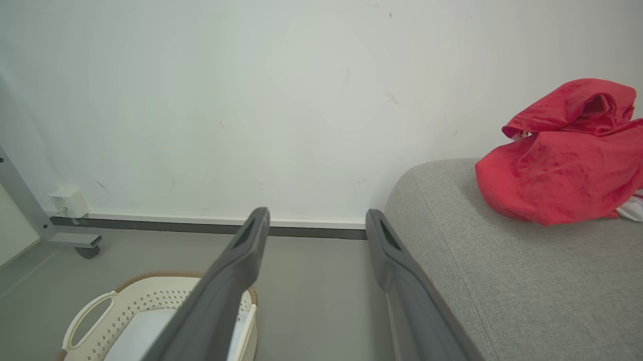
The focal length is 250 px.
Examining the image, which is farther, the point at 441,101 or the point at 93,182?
the point at 93,182

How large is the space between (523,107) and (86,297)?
3.926 feet

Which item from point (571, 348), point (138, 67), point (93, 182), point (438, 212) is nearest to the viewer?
point (571, 348)

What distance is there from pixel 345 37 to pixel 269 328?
662mm

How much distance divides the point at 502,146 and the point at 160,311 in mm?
720

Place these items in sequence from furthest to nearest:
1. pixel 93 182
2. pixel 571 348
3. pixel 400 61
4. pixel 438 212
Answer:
pixel 93 182, pixel 400 61, pixel 438 212, pixel 571 348

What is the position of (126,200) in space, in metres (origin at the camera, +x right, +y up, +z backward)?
(-0.657, -0.004, -0.817)

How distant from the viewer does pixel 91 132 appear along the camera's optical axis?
690 mm

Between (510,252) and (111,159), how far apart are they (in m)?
0.985

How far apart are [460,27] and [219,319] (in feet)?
2.100

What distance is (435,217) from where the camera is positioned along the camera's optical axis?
356mm

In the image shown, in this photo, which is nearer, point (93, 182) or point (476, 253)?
point (476, 253)

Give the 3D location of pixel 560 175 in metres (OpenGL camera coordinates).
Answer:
(0.252, 0.026, -0.249)

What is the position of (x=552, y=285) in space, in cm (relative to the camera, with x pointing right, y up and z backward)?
(21.8, -8.0, -22.1)

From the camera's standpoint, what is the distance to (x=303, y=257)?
74.2 cm

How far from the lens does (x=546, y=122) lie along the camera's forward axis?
11.45 inches

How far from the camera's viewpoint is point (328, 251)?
760mm

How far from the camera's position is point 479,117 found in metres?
0.565

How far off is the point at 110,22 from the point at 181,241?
2.025ft

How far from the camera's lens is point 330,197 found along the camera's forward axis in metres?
0.730

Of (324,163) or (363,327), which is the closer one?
(363,327)

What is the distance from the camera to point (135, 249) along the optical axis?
792 millimetres

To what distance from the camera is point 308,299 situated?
2.039ft
